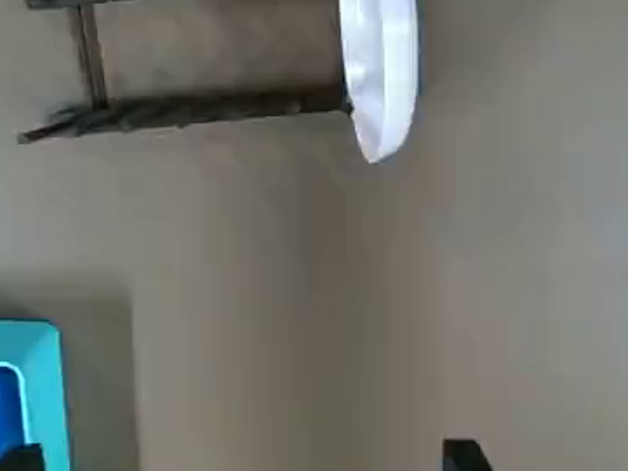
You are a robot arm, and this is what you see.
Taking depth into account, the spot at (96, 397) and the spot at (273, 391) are 17.4 cm apart.
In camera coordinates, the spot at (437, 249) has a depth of 60.4 cm.
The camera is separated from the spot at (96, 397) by 65.4 cm.
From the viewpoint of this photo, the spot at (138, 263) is 61.4 cm away.
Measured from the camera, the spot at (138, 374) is 64.7 cm away.
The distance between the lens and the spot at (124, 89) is 56.8 cm.
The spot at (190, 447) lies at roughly 66.8 cm from the camera.
